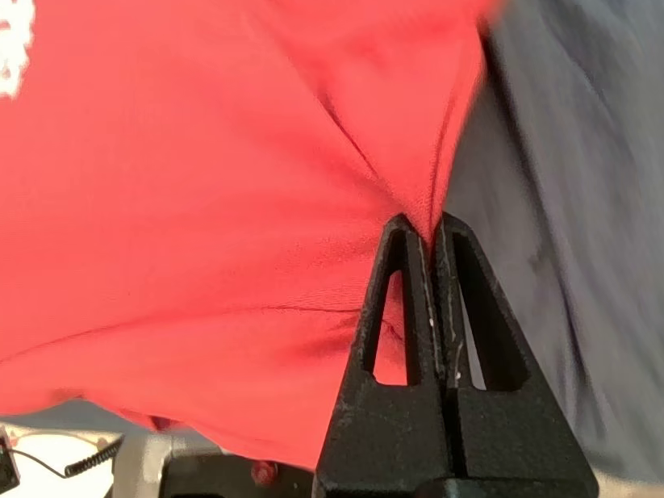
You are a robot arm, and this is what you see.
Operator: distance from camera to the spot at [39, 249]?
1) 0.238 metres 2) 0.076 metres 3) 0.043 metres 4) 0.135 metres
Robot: 1
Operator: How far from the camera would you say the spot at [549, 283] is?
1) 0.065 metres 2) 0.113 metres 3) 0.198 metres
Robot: 3
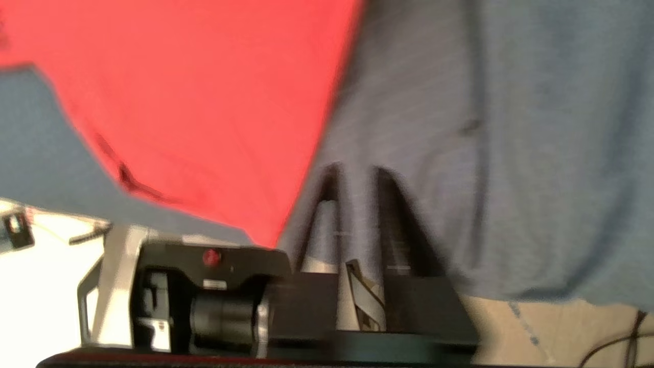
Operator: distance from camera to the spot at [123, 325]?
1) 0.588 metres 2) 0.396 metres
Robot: 1
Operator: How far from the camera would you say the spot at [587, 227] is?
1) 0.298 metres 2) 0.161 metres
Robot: 2
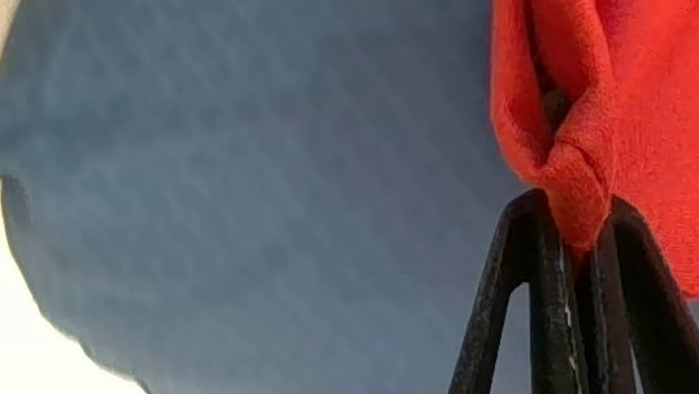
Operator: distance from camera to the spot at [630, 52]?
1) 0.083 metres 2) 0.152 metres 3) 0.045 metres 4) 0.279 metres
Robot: 2
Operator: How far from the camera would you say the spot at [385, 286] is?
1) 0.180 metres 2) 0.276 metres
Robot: 1
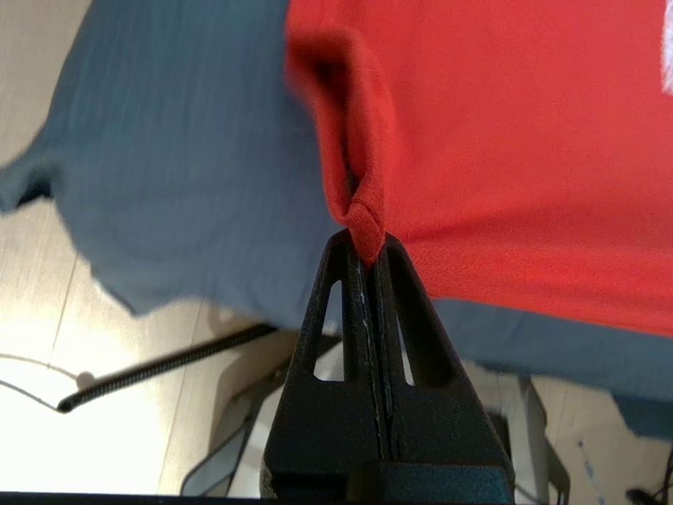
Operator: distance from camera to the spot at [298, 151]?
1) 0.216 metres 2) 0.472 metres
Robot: 1
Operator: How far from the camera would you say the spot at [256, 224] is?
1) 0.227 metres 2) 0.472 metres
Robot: 1
